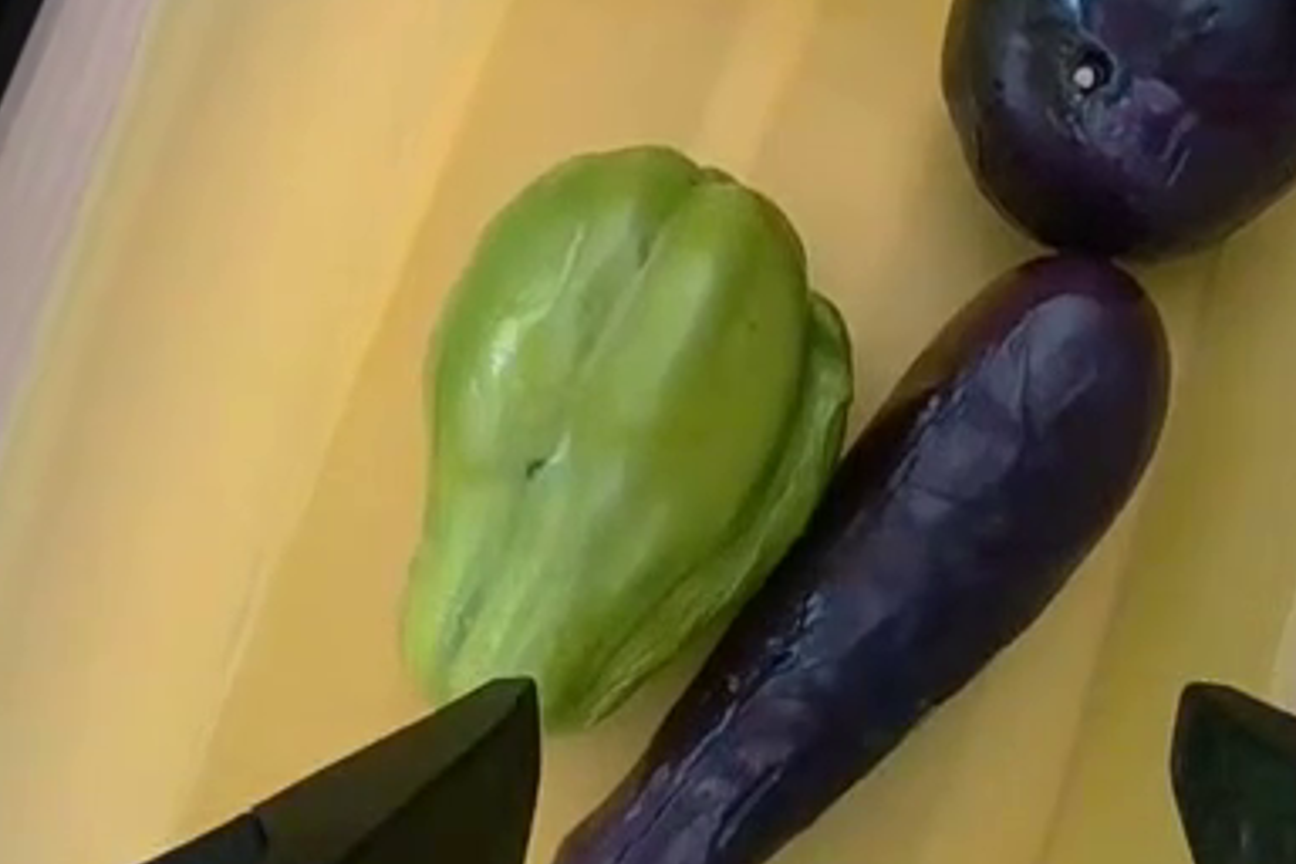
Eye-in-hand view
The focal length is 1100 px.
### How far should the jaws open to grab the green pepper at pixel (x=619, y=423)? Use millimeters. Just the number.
65

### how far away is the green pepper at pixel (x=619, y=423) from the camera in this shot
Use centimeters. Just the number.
16.4

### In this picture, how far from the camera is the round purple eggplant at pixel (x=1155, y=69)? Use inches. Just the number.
6.5

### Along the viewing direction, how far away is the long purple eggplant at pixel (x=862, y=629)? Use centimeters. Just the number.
18.1

